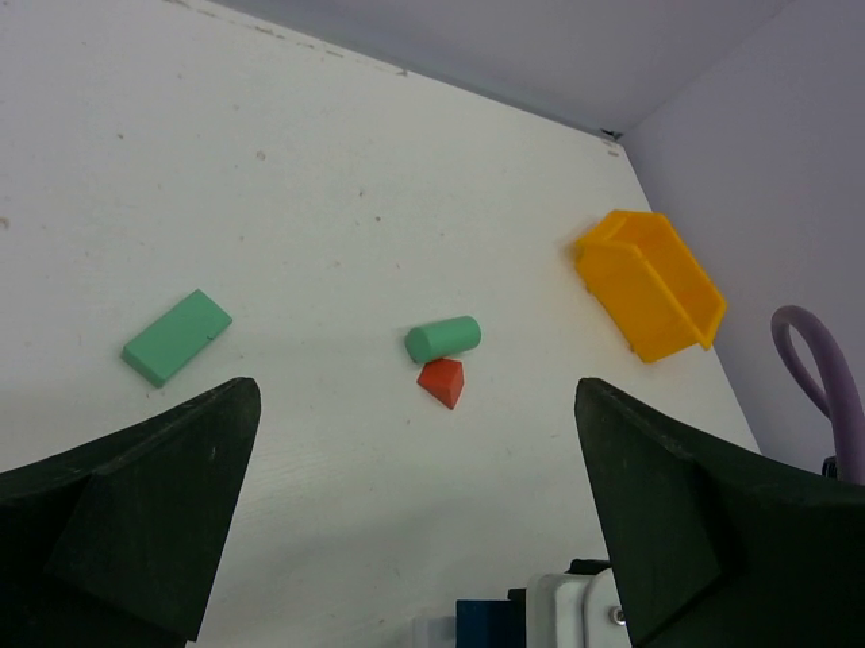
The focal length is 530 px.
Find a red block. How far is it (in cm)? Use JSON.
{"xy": [439, 377], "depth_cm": 42.3}
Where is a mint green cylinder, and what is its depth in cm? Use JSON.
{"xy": [442, 338], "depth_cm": 41.7}
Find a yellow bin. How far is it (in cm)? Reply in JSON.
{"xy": [635, 263], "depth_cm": 58.5}
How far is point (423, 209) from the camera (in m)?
0.52
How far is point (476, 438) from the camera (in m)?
0.44
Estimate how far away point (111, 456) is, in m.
0.09
